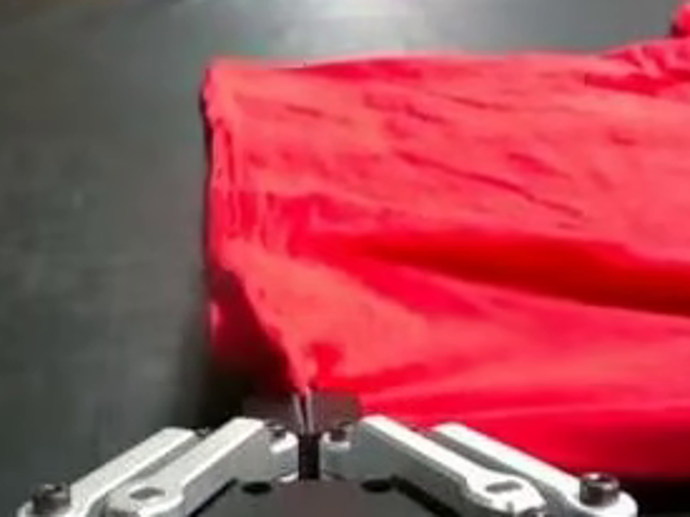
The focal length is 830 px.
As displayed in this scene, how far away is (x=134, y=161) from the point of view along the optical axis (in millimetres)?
390

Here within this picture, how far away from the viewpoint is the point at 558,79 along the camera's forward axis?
461 mm

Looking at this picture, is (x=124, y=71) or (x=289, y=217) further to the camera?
(x=124, y=71)

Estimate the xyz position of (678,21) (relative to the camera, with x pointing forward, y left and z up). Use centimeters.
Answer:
(55.2, -21.7, 15.6)

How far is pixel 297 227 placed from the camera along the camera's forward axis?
316 mm

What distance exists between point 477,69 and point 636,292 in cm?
20.7

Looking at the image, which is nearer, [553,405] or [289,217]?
[553,405]

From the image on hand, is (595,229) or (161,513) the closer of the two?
(161,513)

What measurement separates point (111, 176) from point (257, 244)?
0.370 feet

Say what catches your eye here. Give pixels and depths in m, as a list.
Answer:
- red T-shirt [643,249]: 0.307 m

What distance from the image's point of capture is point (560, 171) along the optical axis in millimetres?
370

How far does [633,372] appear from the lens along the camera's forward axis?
0.852 feet

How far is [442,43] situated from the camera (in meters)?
0.532

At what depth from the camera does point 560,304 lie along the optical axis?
29.0cm

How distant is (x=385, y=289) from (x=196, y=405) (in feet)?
0.253

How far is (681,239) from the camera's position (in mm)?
329

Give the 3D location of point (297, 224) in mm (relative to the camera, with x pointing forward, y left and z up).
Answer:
(318, 19, 13)

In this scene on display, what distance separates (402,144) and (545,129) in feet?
0.236
